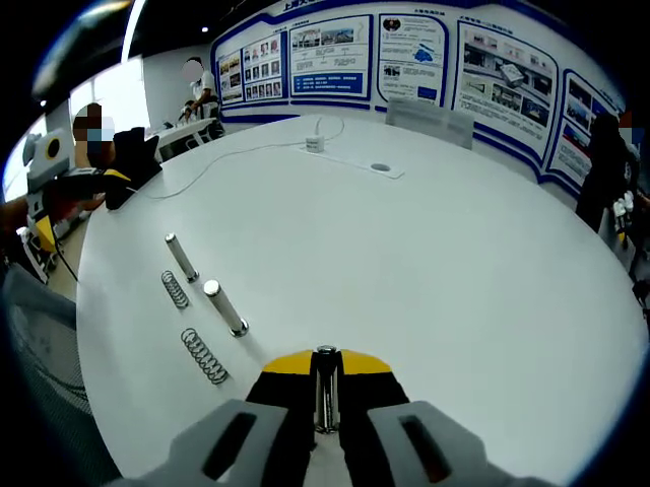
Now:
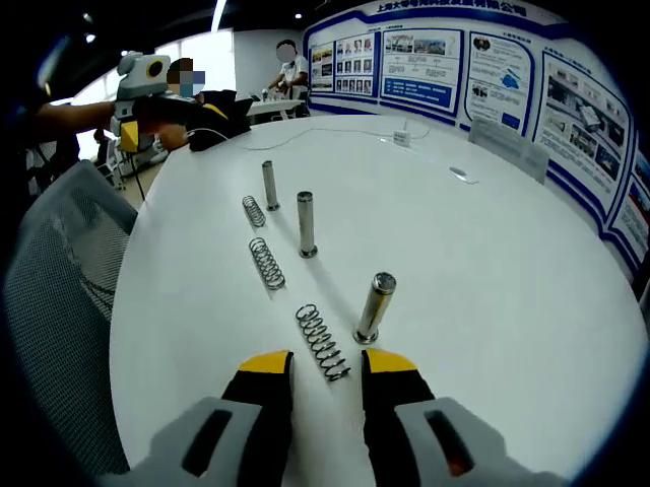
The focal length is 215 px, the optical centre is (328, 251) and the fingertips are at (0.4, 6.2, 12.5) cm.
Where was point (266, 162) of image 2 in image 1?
[169, 237]
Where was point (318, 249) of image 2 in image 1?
[247, 324]
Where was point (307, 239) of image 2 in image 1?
[233, 320]
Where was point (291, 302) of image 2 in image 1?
[241, 391]
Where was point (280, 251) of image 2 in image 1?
[213, 335]
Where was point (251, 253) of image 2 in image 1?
[185, 345]
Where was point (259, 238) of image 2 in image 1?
[189, 329]
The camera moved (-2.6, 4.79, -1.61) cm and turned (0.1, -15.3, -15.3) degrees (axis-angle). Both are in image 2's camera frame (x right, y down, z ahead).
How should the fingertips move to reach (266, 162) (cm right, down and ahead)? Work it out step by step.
Same point in image 1: (169, 237)
Lens distortion: noticeable, but triangulation still works here
Corrected for the turn = (169, 237) rotated by (-0.1, 15.3, 15.3) degrees = (252, 210)
Shift in y = 210 - 162 = 48 px
Pixels from centre = 210 - 251 = -41 px
Depth = (focal length * move down - pixels from centre * move ahead) / shift = (215 * 4.79 - (-41) * (-1.61)) / 48 = (1029.85 - 66.01) / 48 = 963.84 / 48 = 20.1 cm
Right of the camera ≈ -6.4 cm
Down from the camera ≈ -9.1 cm
Offset = (right, down, depth) - fingertips = (-6.4, -9.1, 20.1) - (0.4, 6.2, 12.5) = (-6.8, -15.3, 7.6) cm
Between the fingers? no
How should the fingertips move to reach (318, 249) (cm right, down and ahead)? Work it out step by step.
Same point in image 1: (247, 324)
Lens distortion: small
Corrected for the turn = (247, 324) rotated by (-0.1, 15.3, 15.3) degrees = (292, 304)
Shift in y = 304 - 249 = 55 px
Pixels from centre = 304 - 251 = 53 px
Depth = (focal length * move down - pixels from centre * move ahead) / shift = (215 * 4.79 - 53 * (-1.61)) / 55 = (1029.85 - (-85.33)) / 55 = 1115.18 / 55 = 20.3 cm
Right of the camera = (x - centre x) * depth / focal length = (318 - 328) * 20.3 / 215 = -0.9 cm
Down from the camera = (y - centre y) * depth / focal length = (249 - 251) * 20.3 / 215 = -0.2 cm
Offset = (right, down, depth) - fingertips = (-0.9, -0.2, 20.3) - (0.4, 6.2, 12.5) = (-1.3, -6.4, 7.8) cm
Between the fingers? no
